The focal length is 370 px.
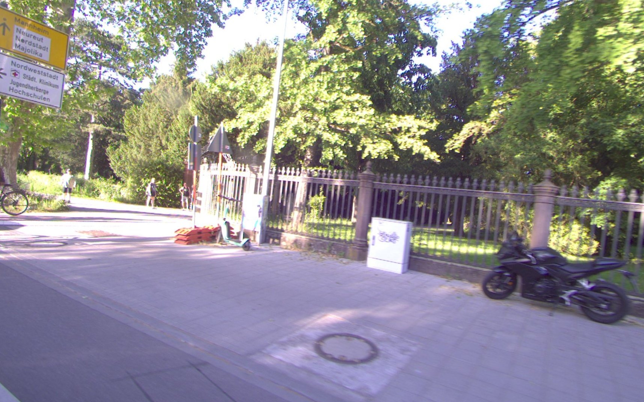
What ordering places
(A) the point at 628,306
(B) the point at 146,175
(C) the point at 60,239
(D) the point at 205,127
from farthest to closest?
1. (D) the point at 205,127
2. (B) the point at 146,175
3. (C) the point at 60,239
4. (A) the point at 628,306

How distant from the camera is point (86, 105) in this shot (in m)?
14.1

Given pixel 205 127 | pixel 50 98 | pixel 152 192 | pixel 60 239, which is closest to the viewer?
pixel 60 239

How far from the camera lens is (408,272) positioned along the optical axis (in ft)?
25.1

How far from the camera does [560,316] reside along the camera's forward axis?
5484 millimetres

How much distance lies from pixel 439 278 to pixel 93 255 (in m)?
6.79

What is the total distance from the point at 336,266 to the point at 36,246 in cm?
616

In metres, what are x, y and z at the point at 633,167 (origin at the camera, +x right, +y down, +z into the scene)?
(15.11, -1.55, 17.39)

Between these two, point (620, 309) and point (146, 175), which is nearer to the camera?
point (620, 309)

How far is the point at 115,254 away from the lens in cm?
753

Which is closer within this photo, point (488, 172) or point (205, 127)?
point (488, 172)

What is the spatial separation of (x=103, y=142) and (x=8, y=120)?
70.6 metres

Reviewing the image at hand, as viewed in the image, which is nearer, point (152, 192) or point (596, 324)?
point (596, 324)

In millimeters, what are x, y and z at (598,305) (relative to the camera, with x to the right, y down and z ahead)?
(3979, 1447, 5130)

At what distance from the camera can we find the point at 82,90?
616 inches

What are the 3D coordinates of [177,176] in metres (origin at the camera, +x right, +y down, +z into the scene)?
(-9.48, -1.52, 24.91)

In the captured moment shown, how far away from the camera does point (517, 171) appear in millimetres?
17729

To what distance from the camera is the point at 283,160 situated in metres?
32.4

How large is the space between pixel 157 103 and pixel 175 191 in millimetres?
25121

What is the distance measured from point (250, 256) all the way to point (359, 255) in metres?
2.45

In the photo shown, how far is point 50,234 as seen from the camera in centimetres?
915

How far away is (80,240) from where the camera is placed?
876 cm

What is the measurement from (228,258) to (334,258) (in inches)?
94.6
